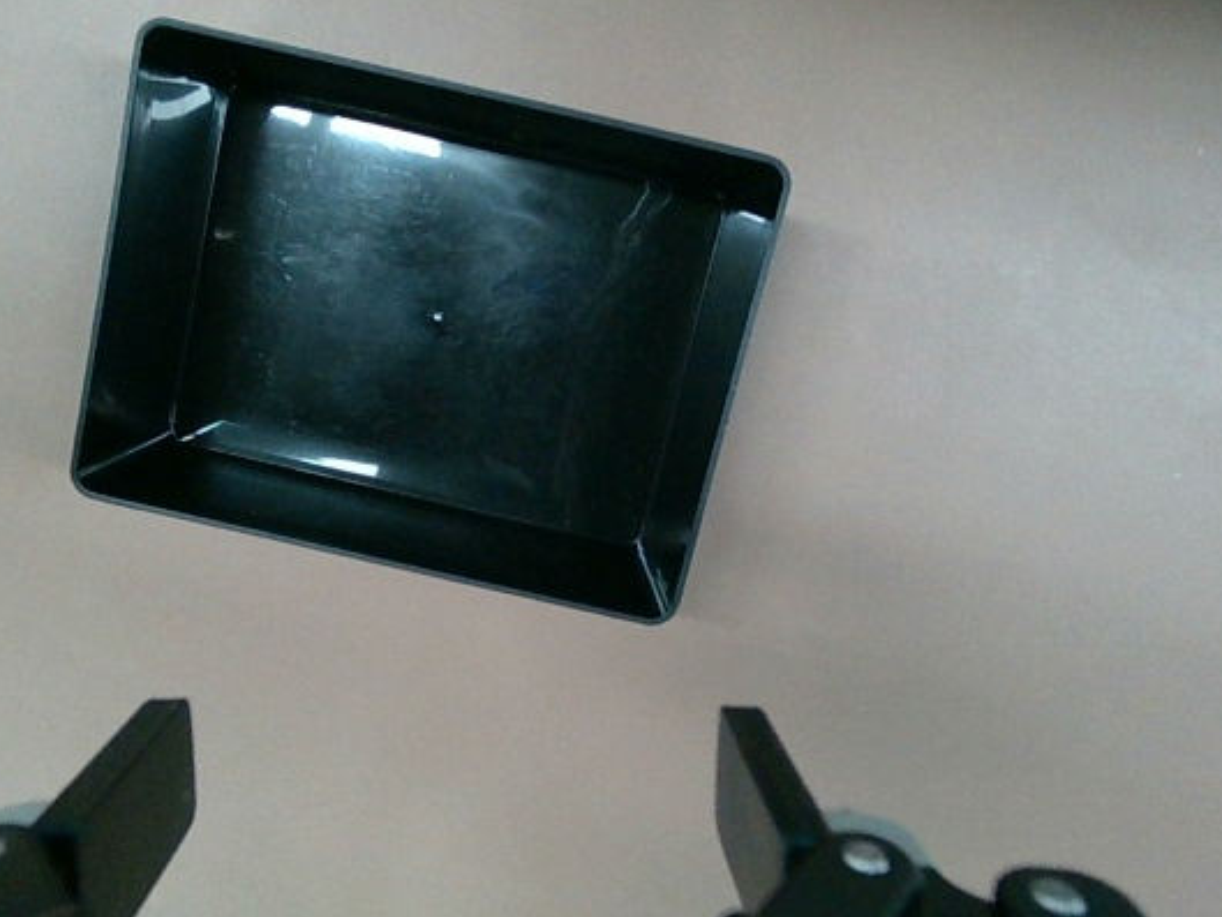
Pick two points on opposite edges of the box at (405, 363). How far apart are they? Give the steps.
Real span: about 24.5 cm
Edge pixels: (362, 556), (468, 89)
Span in pixels = sqrt((468 - 362)^2 + (556 - 89)^2) = 479 px
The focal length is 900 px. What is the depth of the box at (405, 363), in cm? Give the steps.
Depth = focal length * real span / span in pixels = 900 * 24.5 / 479 = 46.0 cm
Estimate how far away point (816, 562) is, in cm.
55.8
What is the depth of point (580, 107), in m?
0.524
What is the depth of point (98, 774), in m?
0.124
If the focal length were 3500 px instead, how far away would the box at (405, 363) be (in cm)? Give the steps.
Depth = focal length * real span / span in pixels = 3500 * 24.5 / 479 = 179.0 cm
